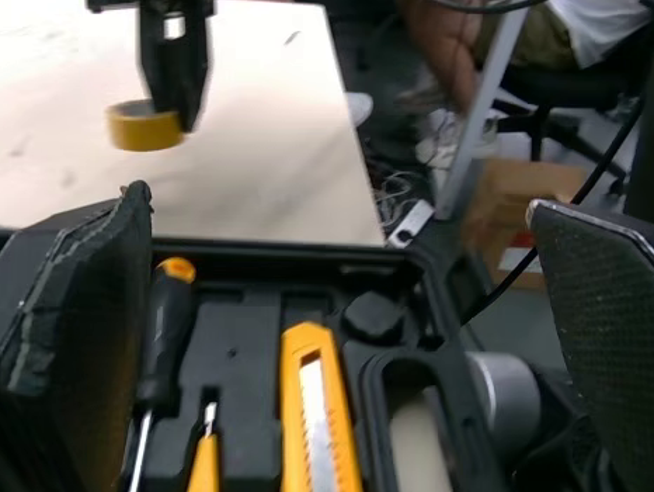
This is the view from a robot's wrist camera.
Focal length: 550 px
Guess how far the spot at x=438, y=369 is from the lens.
231 millimetres
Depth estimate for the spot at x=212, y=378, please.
221 millimetres
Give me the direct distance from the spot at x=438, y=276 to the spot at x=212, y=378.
119 millimetres
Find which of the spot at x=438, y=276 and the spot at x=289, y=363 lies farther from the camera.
the spot at x=438, y=276
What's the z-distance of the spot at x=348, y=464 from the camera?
199 millimetres
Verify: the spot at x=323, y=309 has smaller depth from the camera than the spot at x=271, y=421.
nope
